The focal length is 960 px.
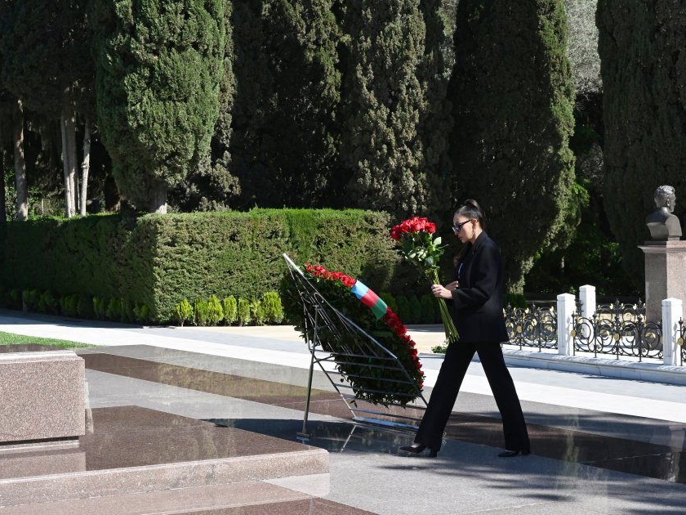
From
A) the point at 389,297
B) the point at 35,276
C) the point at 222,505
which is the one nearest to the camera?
the point at 222,505

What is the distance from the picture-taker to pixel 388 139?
75.9ft

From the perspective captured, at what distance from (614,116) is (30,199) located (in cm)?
3730

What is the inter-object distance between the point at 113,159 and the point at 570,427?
15.8 m

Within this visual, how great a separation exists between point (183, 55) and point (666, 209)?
1152cm

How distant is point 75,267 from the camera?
2446 centimetres

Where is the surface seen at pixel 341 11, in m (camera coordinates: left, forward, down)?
(0.03, 26.92, -6.85)

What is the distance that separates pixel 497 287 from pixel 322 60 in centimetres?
1957

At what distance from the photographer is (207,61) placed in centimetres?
2178

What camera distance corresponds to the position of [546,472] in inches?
264

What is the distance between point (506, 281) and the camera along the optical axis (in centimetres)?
2423

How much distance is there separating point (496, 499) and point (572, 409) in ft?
12.3

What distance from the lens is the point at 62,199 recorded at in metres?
35.1

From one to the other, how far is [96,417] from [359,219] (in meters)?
15.0

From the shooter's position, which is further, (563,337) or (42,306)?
(42,306)

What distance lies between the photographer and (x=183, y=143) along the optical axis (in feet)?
70.2

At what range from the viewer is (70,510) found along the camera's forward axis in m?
5.69

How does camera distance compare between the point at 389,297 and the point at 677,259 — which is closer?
the point at 677,259

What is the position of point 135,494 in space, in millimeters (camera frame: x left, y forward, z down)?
(1300, 6018, 1484)

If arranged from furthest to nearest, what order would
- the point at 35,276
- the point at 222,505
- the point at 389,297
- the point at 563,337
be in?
the point at 35,276 → the point at 389,297 → the point at 563,337 → the point at 222,505

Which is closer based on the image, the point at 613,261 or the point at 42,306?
the point at 42,306

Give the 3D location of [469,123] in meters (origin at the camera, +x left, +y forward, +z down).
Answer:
(-3.21, 24.57, -3.40)

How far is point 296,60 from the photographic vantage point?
25.9m
